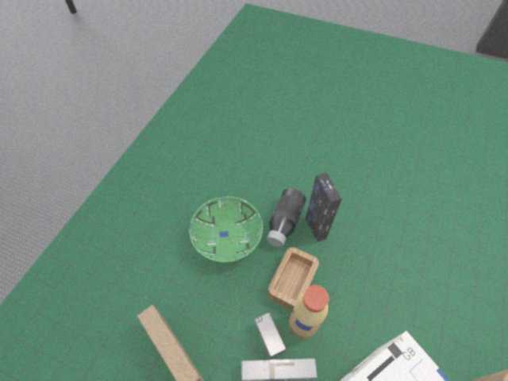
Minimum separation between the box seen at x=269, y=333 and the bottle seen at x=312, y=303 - 2cm
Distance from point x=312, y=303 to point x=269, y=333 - 12cm
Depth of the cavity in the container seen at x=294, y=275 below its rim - 2cm
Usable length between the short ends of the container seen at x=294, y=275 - 7cm
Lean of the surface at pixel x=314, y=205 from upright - 0°
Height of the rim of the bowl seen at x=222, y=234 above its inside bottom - 4cm
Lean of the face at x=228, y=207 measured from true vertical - 33°
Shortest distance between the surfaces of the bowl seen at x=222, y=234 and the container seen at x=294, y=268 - 5cm
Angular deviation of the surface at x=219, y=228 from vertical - 90°
